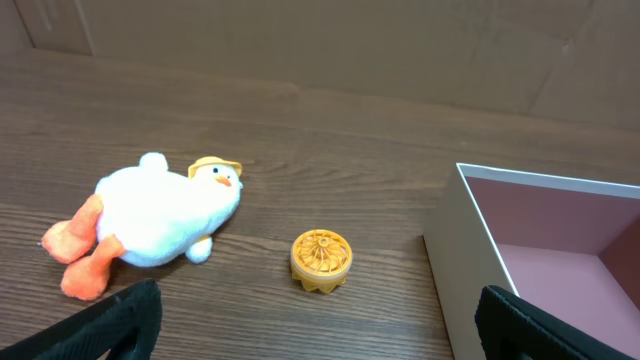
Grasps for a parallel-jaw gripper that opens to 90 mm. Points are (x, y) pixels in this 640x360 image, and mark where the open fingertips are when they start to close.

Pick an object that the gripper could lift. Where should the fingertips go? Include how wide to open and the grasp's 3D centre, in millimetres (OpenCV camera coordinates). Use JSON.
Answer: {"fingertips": [[279, 257], [359, 273]], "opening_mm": 72, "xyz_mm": [-2, 74, 283]}

